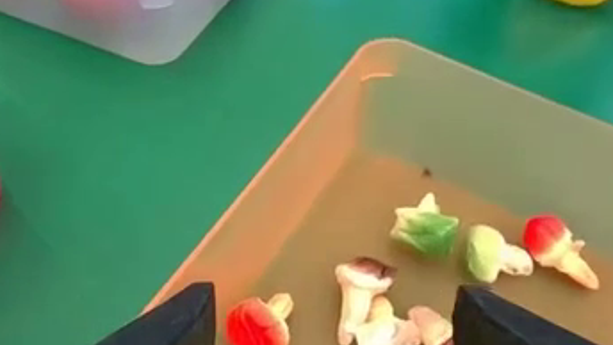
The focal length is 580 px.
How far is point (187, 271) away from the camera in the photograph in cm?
20.5

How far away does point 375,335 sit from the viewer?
245 mm

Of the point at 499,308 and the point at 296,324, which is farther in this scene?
the point at 296,324

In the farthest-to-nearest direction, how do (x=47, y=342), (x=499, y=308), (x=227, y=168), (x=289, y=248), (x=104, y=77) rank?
(x=104, y=77) → (x=227, y=168) → (x=289, y=248) → (x=47, y=342) → (x=499, y=308)

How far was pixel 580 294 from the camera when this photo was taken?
0.281 metres

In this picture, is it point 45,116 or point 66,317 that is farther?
point 45,116

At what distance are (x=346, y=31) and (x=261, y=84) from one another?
0.081 meters

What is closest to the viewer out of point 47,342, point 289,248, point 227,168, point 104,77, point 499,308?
point 499,308

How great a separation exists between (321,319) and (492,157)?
120 mm

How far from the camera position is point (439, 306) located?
0.890 feet

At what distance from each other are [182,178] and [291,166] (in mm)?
80

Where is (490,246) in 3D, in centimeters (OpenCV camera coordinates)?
(8.8, 3.6, 27.9)

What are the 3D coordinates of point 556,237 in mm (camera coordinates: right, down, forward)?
(118, 31, 276)

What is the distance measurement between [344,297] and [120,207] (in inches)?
4.90

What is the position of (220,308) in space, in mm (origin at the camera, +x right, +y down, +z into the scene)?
(-38, 60, 247)

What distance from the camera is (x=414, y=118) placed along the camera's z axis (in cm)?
31.2

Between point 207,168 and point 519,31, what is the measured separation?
250 millimetres

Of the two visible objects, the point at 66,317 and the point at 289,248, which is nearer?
the point at 66,317

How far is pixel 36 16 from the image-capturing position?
368 millimetres

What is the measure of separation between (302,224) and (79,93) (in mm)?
160

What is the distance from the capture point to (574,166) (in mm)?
278

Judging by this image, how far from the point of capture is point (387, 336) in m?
0.246

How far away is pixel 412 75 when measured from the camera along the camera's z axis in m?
0.297
